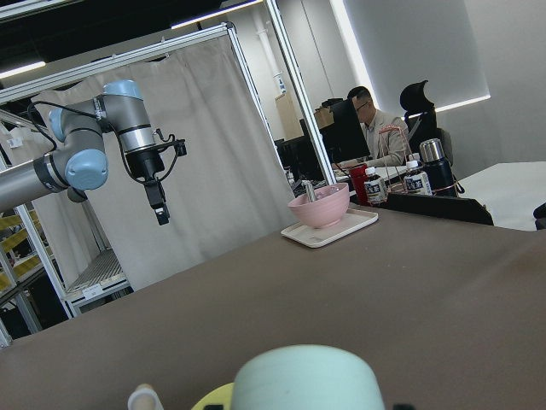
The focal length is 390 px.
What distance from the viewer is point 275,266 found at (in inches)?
40.36

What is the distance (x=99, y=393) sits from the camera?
2.276 feet

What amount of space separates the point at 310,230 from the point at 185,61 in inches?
44.45

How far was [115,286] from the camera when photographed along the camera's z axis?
1.860 m

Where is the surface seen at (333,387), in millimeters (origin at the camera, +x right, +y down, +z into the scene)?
(19, 58, 126)

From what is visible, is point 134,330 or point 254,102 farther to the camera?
point 254,102

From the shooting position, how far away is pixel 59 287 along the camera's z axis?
1.848 meters

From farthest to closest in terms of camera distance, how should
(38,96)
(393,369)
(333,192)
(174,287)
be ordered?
(38,96) → (333,192) → (174,287) → (393,369)

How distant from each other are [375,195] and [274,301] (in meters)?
0.593

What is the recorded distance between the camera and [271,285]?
0.897 meters

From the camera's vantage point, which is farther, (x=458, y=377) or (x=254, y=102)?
(x=254, y=102)

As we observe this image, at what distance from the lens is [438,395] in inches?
16.18

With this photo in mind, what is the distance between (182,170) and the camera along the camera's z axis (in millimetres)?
1892

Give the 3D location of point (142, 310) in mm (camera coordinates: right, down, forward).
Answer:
(-360, 291, 1075)

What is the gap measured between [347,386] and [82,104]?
2.768 ft

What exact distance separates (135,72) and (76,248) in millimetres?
1160

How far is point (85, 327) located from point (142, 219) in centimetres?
79.5

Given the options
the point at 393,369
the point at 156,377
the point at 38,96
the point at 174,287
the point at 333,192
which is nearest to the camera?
the point at 393,369

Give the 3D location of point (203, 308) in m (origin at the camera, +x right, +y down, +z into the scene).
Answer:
(-0.163, 0.242, 0.909)

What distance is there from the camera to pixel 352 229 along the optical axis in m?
1.060

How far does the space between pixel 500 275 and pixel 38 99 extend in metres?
1.900

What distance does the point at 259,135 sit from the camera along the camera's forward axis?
195.8cm

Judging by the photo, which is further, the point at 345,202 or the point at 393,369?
the point at 345,202
